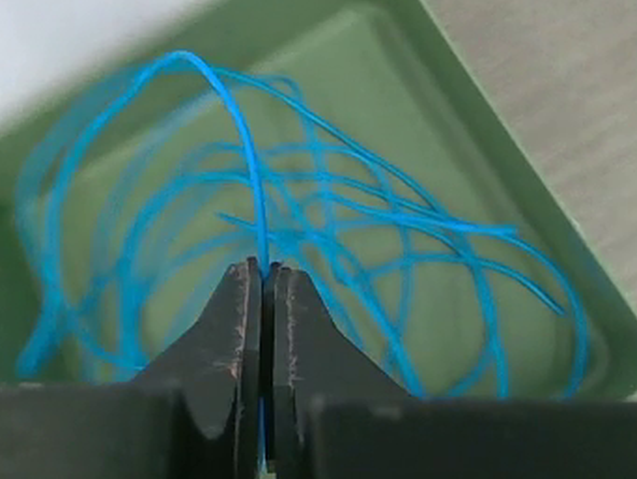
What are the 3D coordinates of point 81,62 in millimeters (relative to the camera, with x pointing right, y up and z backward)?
(-89, 66, -268)

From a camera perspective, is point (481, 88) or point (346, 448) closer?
point (346, 448)

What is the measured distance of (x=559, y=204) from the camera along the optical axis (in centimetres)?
22.2

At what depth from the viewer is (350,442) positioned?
41 millimetres

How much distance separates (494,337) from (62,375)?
0.556ft

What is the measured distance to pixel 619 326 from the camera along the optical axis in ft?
0.766

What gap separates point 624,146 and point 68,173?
0.225m

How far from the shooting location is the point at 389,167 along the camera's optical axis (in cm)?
28.8

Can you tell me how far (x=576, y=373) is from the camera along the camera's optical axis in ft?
0.858

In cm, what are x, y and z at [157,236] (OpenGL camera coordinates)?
(-6.7, 0.1, -30.4)

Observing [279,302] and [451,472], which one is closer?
[451,472]

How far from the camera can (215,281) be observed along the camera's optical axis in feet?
0.971

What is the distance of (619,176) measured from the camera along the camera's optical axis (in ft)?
0.900

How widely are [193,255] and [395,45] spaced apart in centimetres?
11.9

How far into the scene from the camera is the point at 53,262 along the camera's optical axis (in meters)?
0.310

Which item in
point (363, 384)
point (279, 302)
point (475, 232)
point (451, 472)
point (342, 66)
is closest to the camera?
point (451, 472)

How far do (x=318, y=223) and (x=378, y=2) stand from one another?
0.304 ft

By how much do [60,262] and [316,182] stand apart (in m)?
0.116

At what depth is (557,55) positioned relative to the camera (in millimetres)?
287

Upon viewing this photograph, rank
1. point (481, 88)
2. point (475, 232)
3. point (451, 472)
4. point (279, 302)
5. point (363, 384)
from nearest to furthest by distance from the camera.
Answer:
point (451, 472), point (363, 384), point (279, 302), point (481, 88), point (475, 232)

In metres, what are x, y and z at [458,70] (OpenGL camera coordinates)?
(0.047, 0.057, -0.244)

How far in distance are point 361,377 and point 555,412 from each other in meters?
0.057

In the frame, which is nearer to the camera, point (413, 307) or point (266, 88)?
point (413, 307)
